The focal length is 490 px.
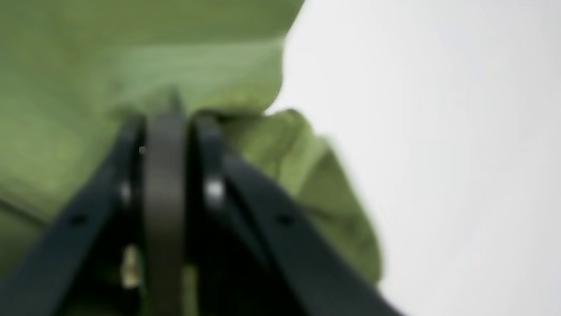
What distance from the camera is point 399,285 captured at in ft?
0.822

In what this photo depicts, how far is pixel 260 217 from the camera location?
0.085m

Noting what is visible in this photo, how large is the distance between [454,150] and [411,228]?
4.5 cm

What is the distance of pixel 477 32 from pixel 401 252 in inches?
4.63

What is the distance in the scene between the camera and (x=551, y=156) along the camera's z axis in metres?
0.286

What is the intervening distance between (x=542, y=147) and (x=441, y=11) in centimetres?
8.9

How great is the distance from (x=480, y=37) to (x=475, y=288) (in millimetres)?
126

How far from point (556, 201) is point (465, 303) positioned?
0.244 ft

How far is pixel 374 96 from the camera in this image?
249 mm

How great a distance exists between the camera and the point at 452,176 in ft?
0.856

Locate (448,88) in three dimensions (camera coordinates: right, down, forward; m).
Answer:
(0.080, -0.034, 0.263)

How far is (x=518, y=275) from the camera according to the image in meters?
0.275

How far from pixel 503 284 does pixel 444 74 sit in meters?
0.111

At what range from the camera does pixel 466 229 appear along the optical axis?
10.38 inches

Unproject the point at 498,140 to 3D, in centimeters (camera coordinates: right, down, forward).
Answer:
(10.7, -0.8, 27.3)

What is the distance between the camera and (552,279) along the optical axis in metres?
0.283

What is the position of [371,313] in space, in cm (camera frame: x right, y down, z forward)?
(1.1, 2.0, 6.6)

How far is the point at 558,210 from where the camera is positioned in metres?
0.286
